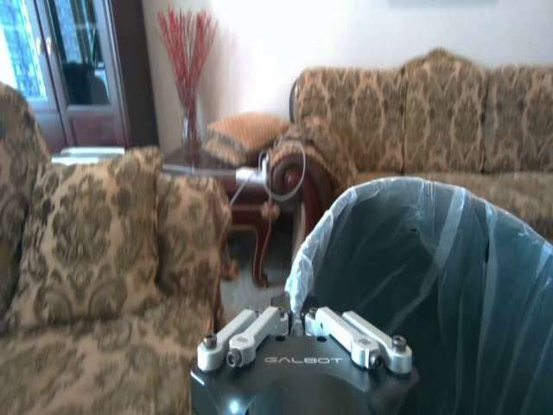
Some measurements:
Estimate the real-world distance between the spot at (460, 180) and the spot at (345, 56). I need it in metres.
My estimate is 1.045 metres.
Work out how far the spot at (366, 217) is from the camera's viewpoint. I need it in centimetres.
23.7 centimetres, roughly.
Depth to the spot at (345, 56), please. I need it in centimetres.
Around 213.0 centimetres.
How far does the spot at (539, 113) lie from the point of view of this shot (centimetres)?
Its depth is about 182.4 centimetres.
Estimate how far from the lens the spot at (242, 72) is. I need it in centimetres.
Approximately 220.1 centimetres.
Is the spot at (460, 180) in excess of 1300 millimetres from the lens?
Yes.
